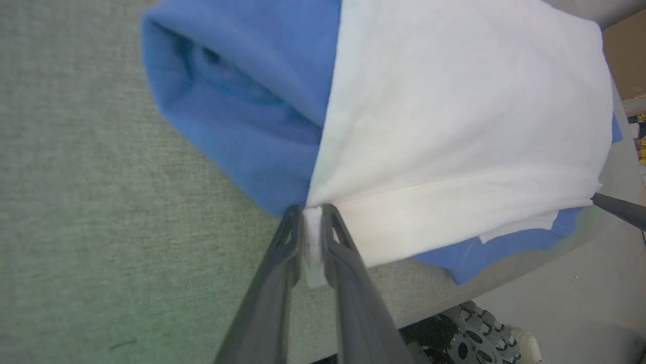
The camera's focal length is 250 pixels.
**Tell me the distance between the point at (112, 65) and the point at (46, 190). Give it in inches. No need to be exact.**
2 inches

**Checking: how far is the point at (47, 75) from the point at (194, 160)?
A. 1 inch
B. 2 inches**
B. 2 inches

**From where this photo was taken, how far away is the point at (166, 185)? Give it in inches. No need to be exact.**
4 inches

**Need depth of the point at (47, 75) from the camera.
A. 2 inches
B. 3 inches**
B. 3 inches

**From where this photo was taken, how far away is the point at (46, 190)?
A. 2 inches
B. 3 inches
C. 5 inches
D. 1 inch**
B. 3 inches

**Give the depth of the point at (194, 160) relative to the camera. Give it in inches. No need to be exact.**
4 inches

